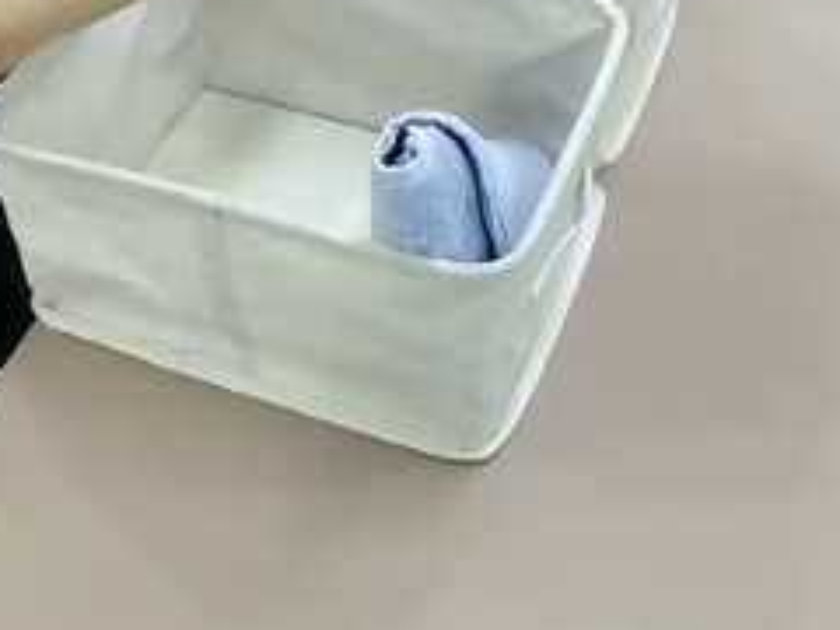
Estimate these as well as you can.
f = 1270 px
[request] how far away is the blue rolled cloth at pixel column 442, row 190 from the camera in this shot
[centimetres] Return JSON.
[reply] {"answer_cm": 51}
